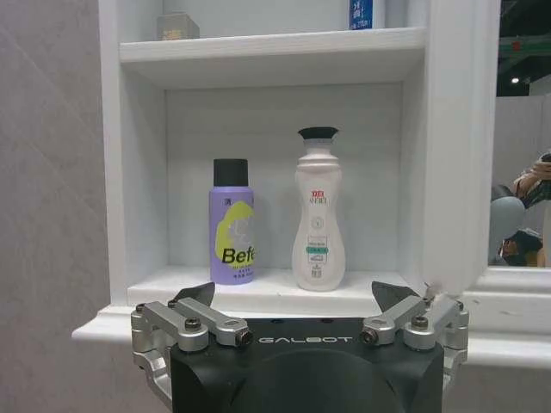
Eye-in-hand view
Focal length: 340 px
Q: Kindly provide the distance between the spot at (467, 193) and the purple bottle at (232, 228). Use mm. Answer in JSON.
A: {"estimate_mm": 203}
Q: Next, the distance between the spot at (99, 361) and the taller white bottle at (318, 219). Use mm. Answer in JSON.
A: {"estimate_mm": 355}
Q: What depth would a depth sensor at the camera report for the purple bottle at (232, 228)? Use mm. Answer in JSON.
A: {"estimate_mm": 323}
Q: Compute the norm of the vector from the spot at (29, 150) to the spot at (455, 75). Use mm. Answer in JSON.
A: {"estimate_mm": 485}
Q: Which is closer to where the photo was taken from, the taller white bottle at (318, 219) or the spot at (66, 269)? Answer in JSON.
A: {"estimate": "taller white bottle at (318, 219)"}
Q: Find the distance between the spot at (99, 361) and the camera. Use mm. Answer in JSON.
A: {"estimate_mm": 434}
